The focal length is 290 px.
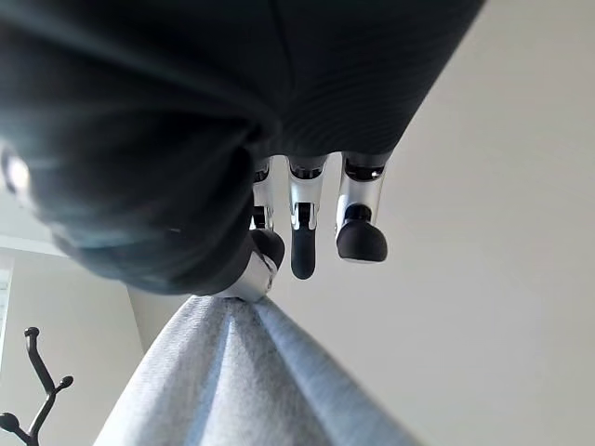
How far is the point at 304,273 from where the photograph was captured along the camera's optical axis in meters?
0.157

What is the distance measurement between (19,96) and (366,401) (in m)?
0.106

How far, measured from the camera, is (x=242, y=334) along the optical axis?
0.325ft

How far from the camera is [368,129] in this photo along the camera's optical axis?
0.075 meters

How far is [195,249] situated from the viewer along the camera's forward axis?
0.063 m

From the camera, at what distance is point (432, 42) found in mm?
54

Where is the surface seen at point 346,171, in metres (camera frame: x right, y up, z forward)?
(0.027, 0.028, 0.125)

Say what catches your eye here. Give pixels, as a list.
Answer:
- shirt [242, 381]

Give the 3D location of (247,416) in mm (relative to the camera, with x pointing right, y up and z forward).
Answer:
(-11, -55, 90)

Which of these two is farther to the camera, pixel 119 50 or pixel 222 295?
pixel 222 295

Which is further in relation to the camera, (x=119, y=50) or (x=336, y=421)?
(x=336, y=421)

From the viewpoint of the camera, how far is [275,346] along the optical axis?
0.097 m

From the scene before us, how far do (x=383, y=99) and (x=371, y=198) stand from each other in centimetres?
6.7

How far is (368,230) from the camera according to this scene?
0.117 meters

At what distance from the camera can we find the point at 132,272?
0.070 metres

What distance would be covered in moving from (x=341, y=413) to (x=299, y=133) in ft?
0.260

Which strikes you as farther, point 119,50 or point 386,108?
point 386,108
